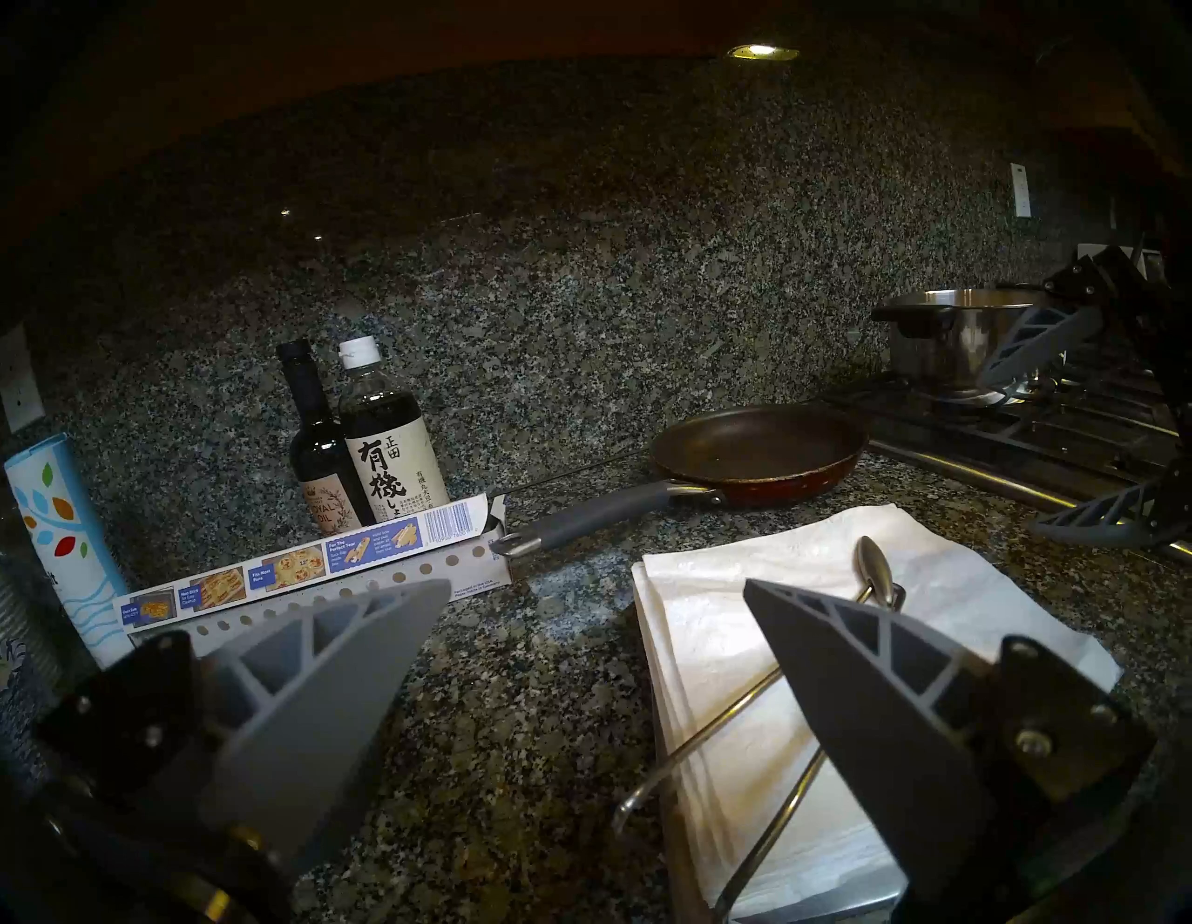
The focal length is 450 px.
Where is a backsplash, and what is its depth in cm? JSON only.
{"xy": [589, 254], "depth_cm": 48.7}
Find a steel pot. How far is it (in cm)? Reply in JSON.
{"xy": [945, 332], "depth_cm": 39.6}
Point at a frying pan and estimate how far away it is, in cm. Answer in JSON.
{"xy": [767, 453], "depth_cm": 45.8}
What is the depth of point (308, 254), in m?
0.397
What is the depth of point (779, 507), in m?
0.386
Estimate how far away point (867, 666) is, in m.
0.067
